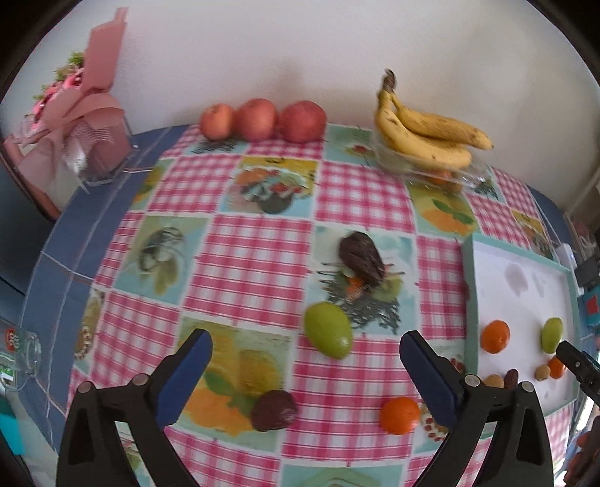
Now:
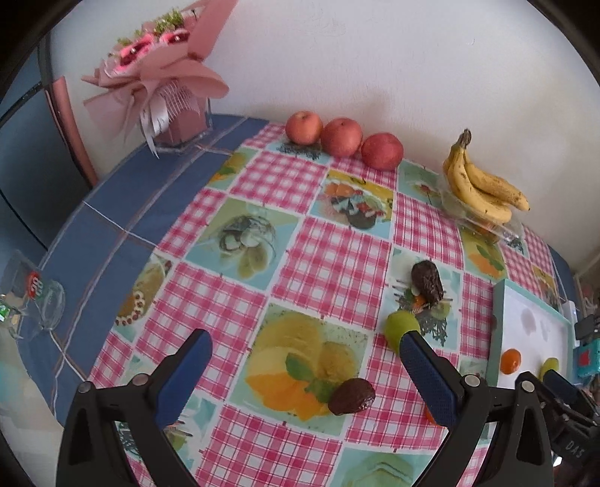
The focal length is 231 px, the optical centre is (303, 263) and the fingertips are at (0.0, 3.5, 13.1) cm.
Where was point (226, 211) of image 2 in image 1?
[144, 230]
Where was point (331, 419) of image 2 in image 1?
[261, 434]
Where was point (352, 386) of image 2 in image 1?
[269, 400]
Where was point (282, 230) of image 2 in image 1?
[192, 237]
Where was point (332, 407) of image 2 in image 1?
[255, 423]
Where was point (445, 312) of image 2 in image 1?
[394, 291]
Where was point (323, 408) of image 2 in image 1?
[249, 423]
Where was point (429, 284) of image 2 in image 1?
[359, 261]
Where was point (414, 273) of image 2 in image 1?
[342, 251]
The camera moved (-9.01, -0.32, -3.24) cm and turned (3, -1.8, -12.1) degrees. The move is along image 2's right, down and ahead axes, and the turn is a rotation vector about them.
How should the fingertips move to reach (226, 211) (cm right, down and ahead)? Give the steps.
Same point in image 1: (144, 230)
Lens distortion: too large to triangulate
Depth: about 30.0 cm
Right of the camera: about -10.7 cm
Down from the camera: about -7.2 cm
Offset = (right, down, depth) - fingertips = (-10.7, -7.2, 30.0) - (0.0, 3.5, 13.1) = (-10.7, -10.7, 16.9) cm
Between the fingers? no
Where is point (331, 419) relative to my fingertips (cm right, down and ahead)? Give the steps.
Same point in image 1: (261, 434)
Lens distortion: too large to triangulate
Depth: about 18.5 cm
Right of the camera: about 2.7 cm
Down from the camera: about 15.0 cm
Offset = (right, down, depth) - fingertips = (2.7, 15.0, 18.5) - (0.0, 3.5, 13.1) = (2.7, 11.5, 5.4) cm
Between the fingers? no
